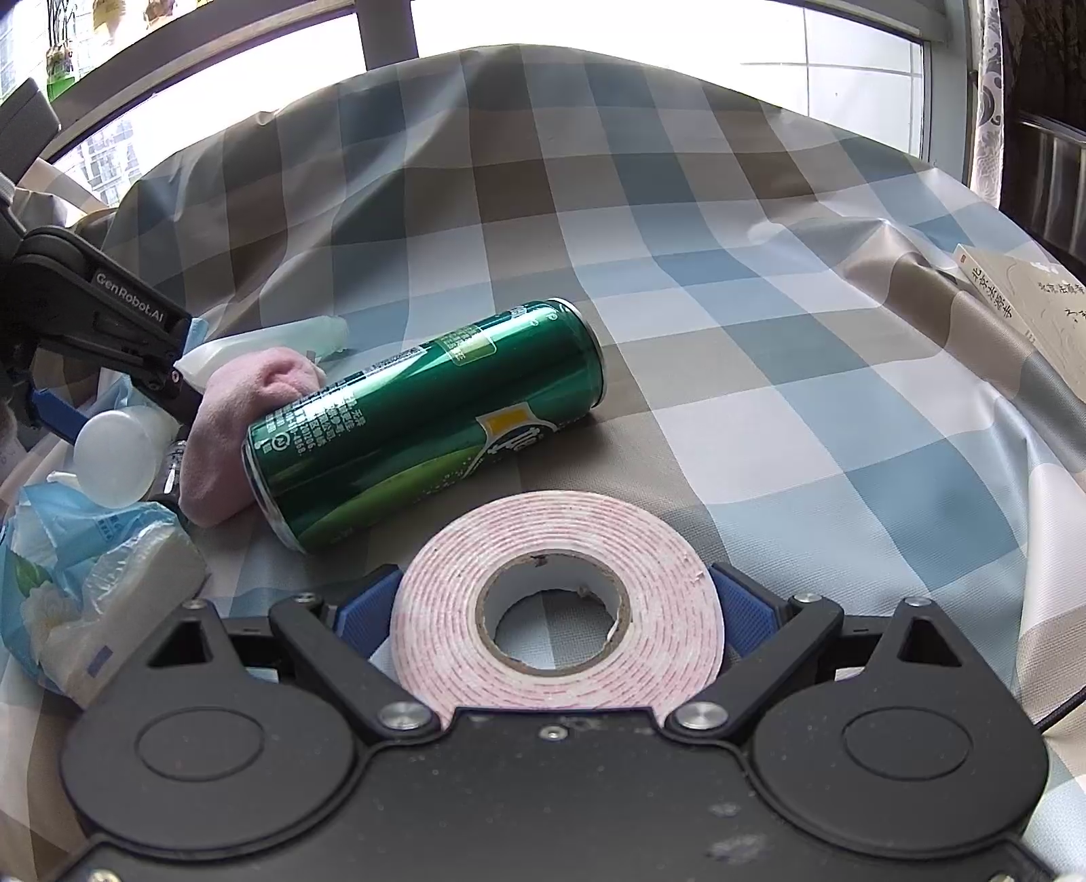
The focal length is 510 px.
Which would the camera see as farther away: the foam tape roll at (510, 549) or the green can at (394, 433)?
the green can
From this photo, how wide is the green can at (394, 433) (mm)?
52 millimetres
